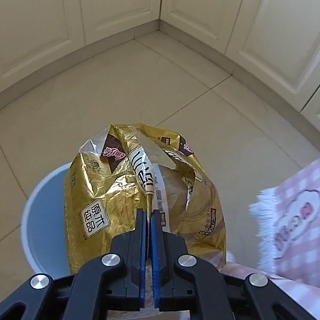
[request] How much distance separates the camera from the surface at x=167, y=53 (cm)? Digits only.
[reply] 97.5
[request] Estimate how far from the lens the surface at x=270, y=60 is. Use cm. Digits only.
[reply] 72.6
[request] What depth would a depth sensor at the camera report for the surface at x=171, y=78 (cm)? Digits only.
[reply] 89.0
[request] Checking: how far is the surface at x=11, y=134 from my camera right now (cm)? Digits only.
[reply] 68.9
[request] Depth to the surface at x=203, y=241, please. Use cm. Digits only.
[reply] 14.2
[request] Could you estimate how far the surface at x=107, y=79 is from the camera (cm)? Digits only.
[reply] 85.4
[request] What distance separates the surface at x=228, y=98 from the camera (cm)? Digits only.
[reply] 86.7
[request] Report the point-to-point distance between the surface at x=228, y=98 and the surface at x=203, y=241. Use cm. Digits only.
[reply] 82.4
